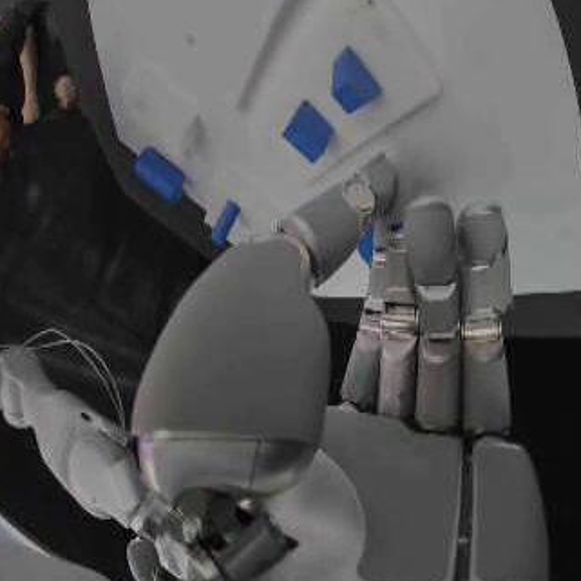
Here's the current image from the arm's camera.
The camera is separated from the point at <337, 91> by 77 mm.
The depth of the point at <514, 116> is 63 mm.
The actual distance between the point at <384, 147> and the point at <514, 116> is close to 67 mm.
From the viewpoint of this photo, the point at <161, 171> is 253 mm away.
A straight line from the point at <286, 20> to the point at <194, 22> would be 55 mm long.
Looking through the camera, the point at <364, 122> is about 101 mm away.
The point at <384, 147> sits 114 mm from the camera.
